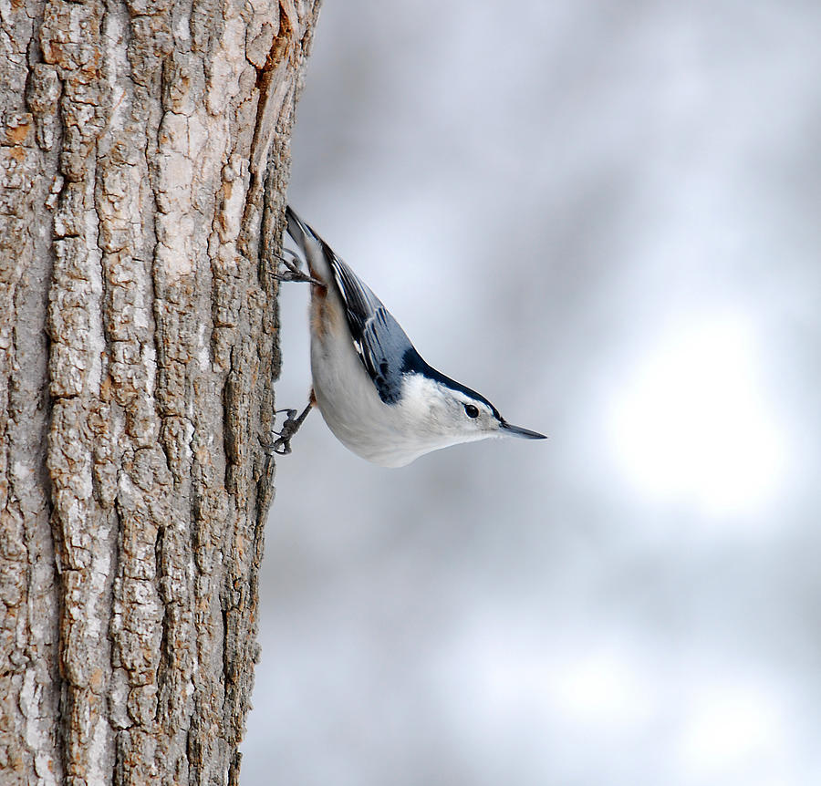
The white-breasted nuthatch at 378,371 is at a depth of 52 centimetres.
